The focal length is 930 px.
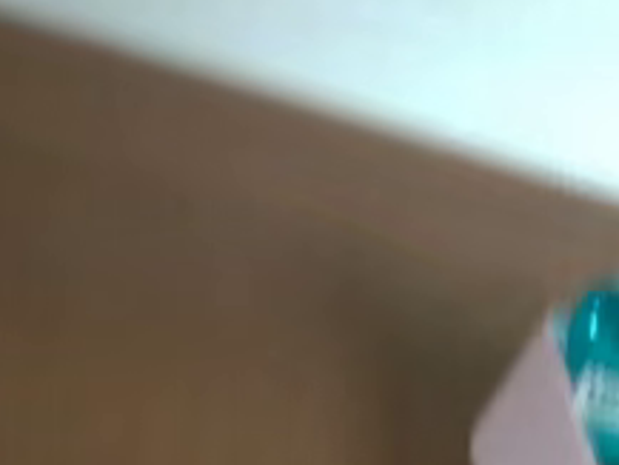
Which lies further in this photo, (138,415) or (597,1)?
(597,1)

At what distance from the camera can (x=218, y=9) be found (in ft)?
2.276

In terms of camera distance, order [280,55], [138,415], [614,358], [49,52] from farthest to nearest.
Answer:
[280,55], [49,52], [138,415], [614,358]

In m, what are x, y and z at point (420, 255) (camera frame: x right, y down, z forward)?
(0.073, 0.014, 0.617)

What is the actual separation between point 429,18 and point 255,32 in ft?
0.434

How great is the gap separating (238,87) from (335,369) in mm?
283

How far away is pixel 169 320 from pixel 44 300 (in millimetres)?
66

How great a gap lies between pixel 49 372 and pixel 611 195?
50.0 centimetres

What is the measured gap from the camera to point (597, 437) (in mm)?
442

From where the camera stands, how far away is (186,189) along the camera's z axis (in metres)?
0.592

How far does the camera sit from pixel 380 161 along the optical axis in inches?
27.20

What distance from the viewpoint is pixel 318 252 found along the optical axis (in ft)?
1.920

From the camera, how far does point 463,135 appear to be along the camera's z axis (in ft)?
2.456

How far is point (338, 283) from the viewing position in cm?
56.6

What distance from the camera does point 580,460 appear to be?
1.283ft

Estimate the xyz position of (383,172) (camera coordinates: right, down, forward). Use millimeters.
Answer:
(54, -45, 682)

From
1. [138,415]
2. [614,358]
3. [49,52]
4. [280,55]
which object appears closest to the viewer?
[614,358]

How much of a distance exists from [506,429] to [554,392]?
4.7cm

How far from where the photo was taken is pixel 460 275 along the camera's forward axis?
61.4cm

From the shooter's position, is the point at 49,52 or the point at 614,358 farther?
the point at 49,52

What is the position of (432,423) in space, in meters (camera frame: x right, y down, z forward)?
(0.064, 0.100, 0.502)

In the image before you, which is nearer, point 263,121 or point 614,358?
point 614,358

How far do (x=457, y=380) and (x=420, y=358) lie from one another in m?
0.024
